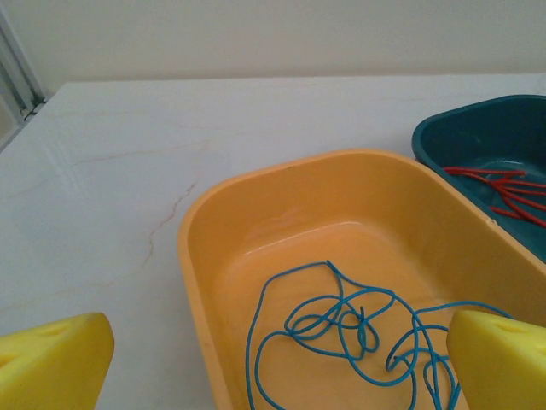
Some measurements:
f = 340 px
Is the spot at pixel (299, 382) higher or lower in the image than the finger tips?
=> Lower.
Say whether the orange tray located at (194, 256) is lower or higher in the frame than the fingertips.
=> Higher.
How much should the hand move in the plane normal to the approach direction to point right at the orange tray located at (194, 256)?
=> Left: 4.4 centimeters, down: 2.9 centimeters.
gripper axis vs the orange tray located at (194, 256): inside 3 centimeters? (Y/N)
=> N
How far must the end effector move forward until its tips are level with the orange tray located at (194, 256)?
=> Roughly 7.8 centimeters.
